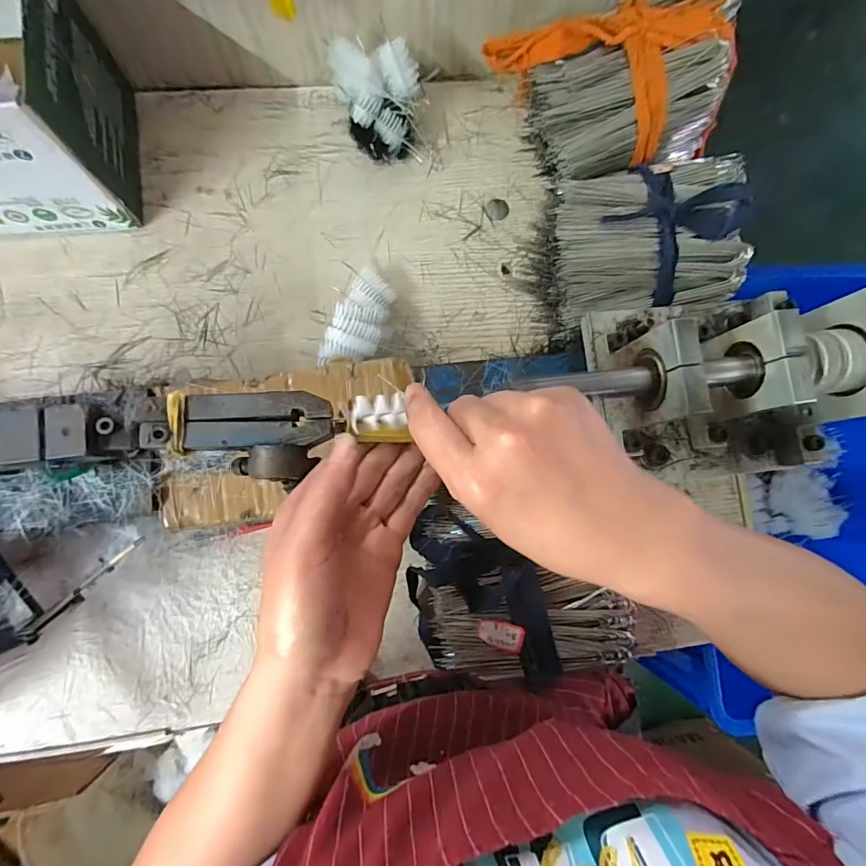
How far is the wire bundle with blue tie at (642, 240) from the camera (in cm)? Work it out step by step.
Edges: (553, 235), (749, 201)
True size ≈ 17.6 cm
Size in the image = √((749 - 553)² + (235 - 201)²) = 199 px
Focal length ≈ 450 px
Distance from the camera = focal length × true size / size in the image = 450 × 17.6 / 199 = 39.8 cm
